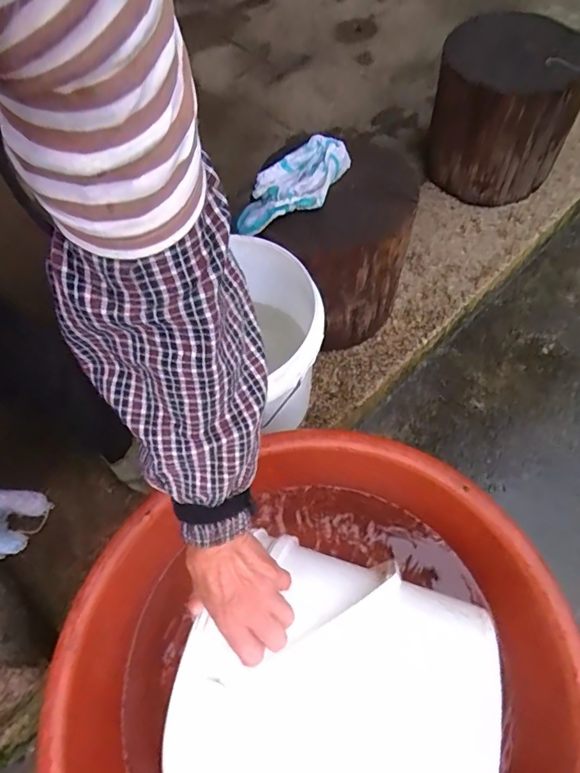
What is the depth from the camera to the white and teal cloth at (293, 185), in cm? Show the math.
Opposite edges: (235, 228), (348, 152)
Actual span across the line of sight ≈ 20.3 cm
Span in pixels = √((348 - 235)² + (228 - 152)²) = 136 px
Focal length ≈ 470 px
Depth = focal length × actual span / span in pixels = 470 × 20.3 / 136 = 70.2 cm
